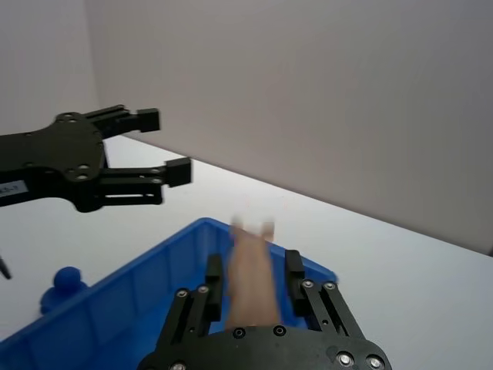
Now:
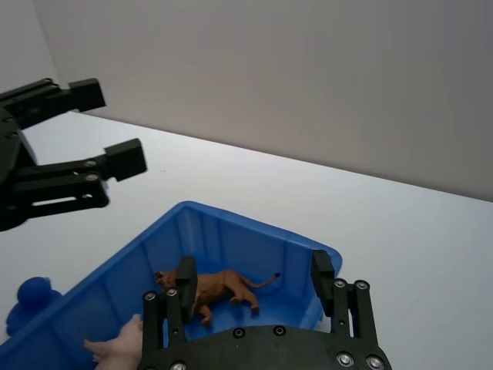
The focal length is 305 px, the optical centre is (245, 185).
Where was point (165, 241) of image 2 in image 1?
[184, 250]
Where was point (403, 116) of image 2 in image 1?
[405, 165]
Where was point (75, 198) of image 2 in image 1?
[141, 195]
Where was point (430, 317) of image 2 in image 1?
[416, 347]
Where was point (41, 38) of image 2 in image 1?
[91, 66]
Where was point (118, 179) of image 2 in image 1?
[170, 186]
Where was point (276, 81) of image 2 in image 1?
[293, 123]
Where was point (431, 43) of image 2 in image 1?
[431, 105]
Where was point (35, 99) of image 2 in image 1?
[110, 120]
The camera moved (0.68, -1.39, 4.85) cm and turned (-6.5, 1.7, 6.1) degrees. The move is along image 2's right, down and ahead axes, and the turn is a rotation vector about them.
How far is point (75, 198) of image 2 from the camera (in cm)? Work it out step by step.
Match in image 1: (141, 195)
Lens distortion: small
With the camera's turn undone = (141, 195) rotated by (6.5, -1.7, -6.1) degrees = (131, 172)
Parallax in x = 131 - 75 = 56 px
Pixels from centre = 131 - 245 = -114 px
Depth = (focal length × move right - pixels from centre × move ahead) / parallax = (305 × 0.68 - (-114) × 4.85) / 56 = (207.4 - (-552.9)) / 56 = 760.3 / 56 = 13.6 cm
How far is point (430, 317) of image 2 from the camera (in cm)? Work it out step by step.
Match in image 1: (416, 347)
Lens distortion: small
With the camera's turn undone = (416, 347) rotated by (6.5, -1.7, -6.1) degrees = (410, 286)
Parallax in y = 286 - 317 = -31 px
Pixels from centre = 286 - 185 = 101 px
Depth = (focal length × move down - pixels from centre × move ahead) / parallax = (305 × (-1.39) - 101 × 4.85) / (-31) = (-423.95 - 489.85) / (-31) = -913.8 / (-31) = 29.5 cm
